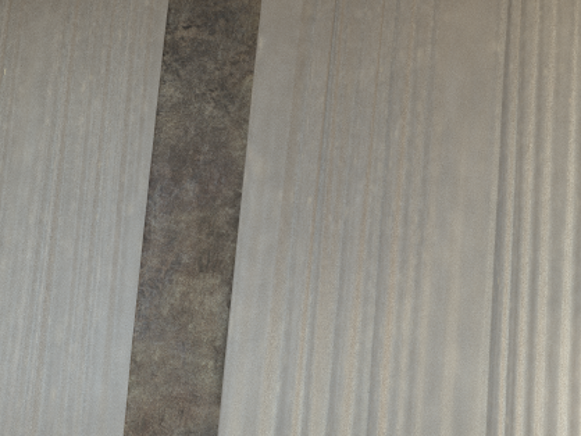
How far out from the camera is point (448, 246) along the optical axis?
12014 millimetres

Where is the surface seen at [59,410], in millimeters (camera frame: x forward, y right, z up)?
(11505, -2188, -1821)

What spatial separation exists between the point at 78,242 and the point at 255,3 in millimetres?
3170

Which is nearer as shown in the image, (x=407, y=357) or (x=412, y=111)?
(x=407, y=357)

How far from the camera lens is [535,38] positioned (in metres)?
12.8

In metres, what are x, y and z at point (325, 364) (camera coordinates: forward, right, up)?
(11.68, 0.34, -1.41)

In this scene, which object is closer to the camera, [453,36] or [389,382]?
[389,382]

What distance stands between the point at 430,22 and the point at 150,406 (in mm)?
4862

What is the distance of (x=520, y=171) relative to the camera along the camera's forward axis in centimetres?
1229

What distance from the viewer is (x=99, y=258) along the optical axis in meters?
12.0

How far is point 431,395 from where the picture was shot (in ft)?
37.8

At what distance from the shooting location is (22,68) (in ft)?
41.7

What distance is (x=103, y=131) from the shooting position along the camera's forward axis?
12.5 meters

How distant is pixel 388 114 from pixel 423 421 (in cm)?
317

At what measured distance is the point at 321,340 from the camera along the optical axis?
461 inches

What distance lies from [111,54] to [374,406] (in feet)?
14.8

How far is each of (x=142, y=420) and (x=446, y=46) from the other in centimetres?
490

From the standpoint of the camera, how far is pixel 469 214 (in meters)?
12.1

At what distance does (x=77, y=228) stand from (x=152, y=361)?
1.51 m

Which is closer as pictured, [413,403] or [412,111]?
[413,403]

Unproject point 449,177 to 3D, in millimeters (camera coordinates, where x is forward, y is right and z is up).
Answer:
(12266, 1589, 399)
